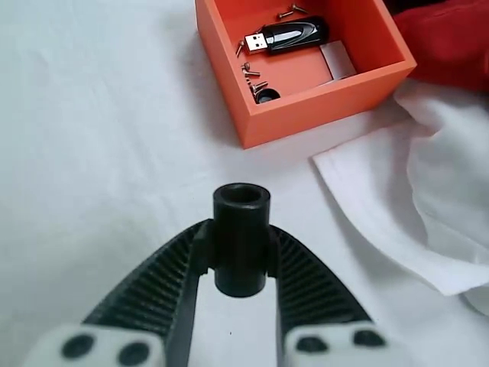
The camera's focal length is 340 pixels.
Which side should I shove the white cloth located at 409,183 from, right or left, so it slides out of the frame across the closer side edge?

Left

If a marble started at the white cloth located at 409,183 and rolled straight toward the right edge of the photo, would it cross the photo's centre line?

No

